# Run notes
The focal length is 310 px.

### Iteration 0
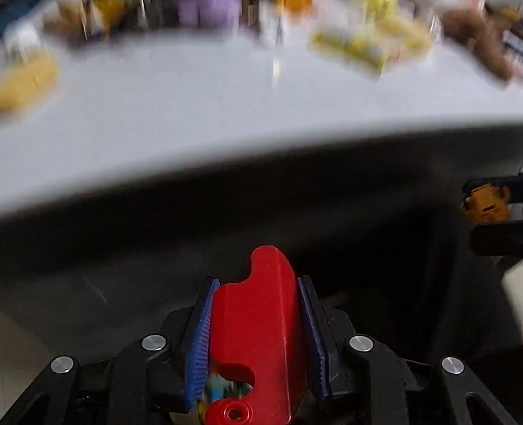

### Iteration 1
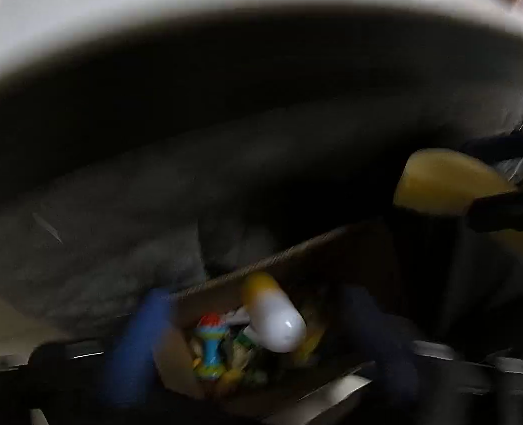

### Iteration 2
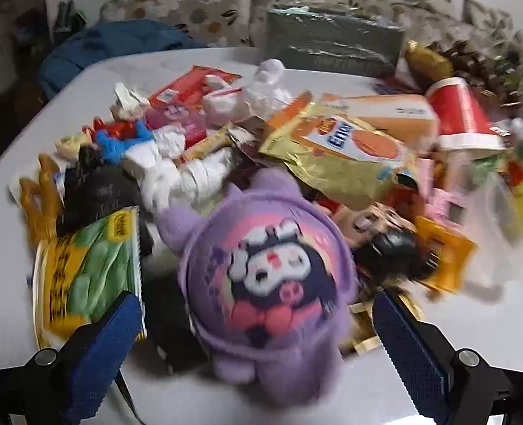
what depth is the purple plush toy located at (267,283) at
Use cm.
10.1 cm
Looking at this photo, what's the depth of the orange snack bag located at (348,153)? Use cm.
17.9 cm
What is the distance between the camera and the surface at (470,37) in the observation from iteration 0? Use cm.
34.7 cm
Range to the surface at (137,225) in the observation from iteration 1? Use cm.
21.5 cm
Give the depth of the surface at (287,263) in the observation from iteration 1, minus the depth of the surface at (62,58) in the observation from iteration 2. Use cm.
-46.2 cm
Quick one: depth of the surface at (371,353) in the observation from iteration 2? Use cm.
15.0 cm
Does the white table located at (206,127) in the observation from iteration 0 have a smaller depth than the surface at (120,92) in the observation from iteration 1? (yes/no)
no
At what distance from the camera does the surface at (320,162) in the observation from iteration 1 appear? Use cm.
25.8 cm
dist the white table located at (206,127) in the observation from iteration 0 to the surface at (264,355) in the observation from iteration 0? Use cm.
11.6 cm
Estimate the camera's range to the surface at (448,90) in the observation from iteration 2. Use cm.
24.6 cm
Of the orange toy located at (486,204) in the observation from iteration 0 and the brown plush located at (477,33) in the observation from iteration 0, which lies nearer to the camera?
the orange toy
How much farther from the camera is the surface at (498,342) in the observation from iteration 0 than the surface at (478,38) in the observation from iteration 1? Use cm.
6.9 cm
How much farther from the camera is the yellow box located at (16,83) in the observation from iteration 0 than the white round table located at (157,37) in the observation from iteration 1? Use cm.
6.2 cm
